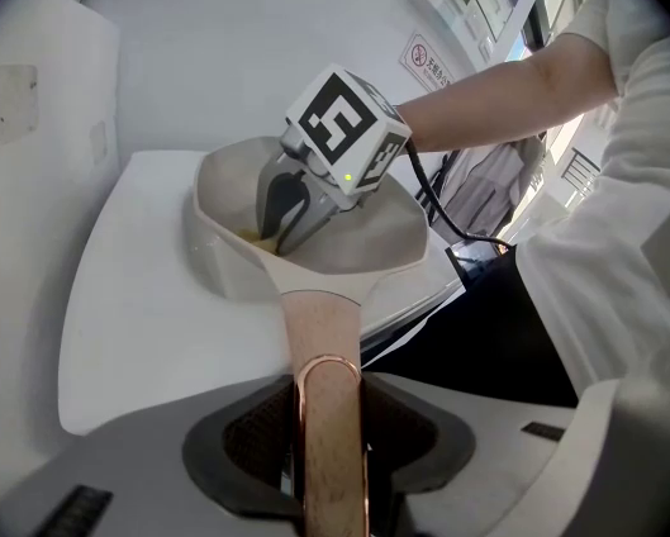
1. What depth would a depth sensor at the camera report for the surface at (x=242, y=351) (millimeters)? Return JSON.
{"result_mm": 131}
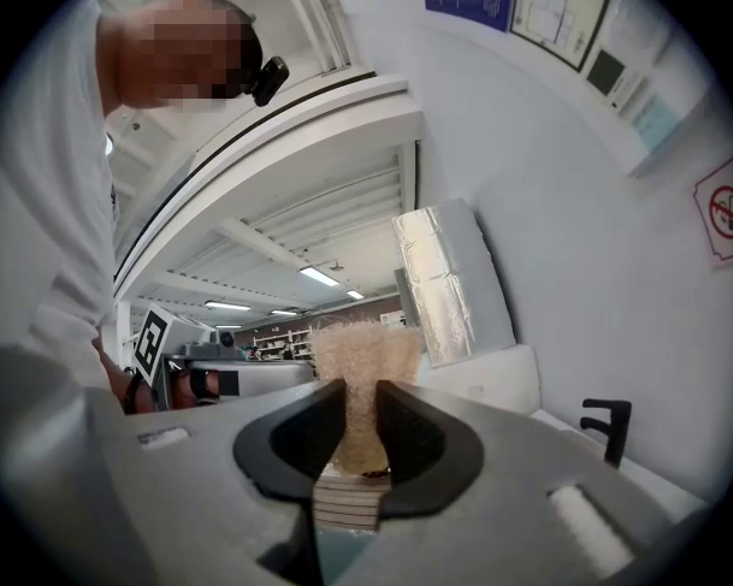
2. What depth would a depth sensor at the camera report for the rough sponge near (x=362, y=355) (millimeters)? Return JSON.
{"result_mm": 111}
